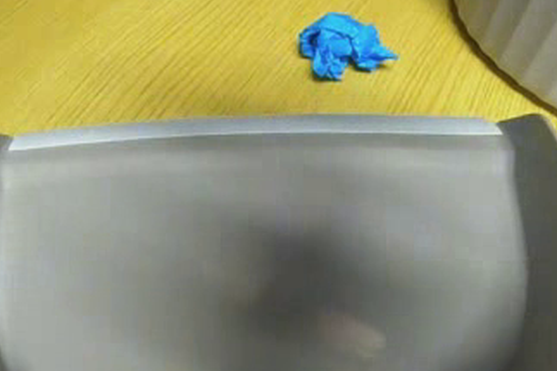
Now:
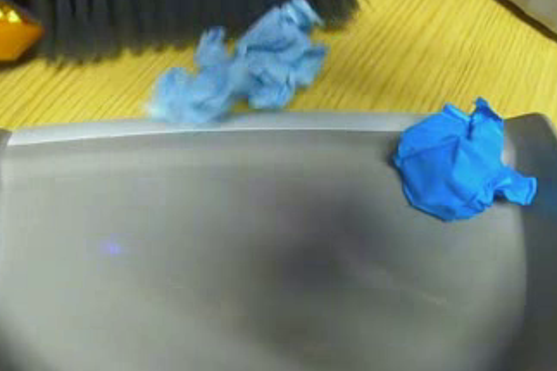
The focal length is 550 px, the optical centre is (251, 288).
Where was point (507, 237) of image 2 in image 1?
moved
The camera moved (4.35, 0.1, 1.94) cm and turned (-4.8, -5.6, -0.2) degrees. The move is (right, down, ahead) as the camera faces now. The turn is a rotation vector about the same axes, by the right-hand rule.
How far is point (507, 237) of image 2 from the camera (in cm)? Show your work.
In image 1: it moved, so can't triangulate
Estimated depth ≈ 19.1 cm
